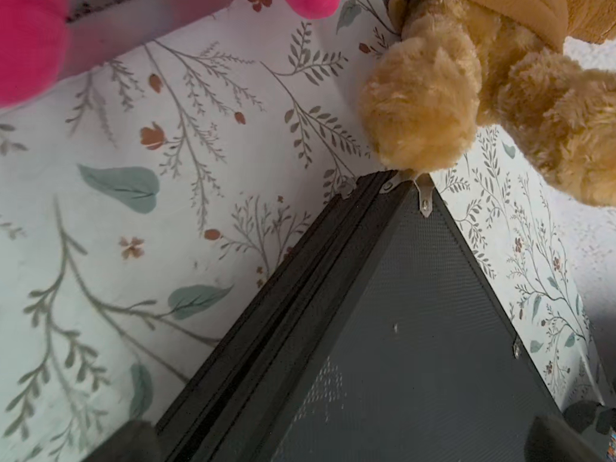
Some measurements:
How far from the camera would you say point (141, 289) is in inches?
7.6 inches.

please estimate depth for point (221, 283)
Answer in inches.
8.4 inches.

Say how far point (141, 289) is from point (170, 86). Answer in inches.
3.6 inches.

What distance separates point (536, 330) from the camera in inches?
15.1 inches.

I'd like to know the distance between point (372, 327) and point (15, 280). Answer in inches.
5.6 inches.

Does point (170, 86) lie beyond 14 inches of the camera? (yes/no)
No.

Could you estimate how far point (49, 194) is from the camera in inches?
6.9 inches.

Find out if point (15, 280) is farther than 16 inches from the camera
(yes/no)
No.

